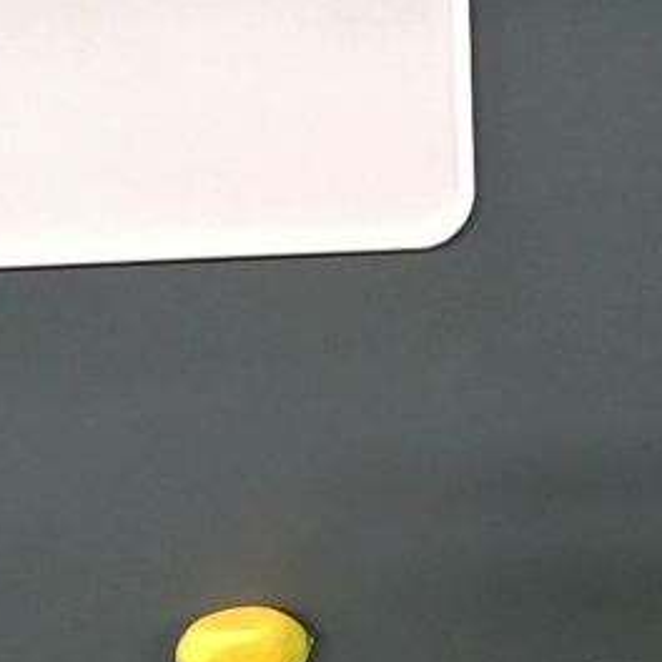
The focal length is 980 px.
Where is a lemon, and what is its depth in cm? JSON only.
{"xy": [241, 650], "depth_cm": 60.7}
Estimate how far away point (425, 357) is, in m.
0.609
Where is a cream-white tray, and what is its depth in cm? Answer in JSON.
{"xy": [149, 16], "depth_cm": 57.9}
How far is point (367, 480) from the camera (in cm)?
62.3
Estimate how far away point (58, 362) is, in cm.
61.6
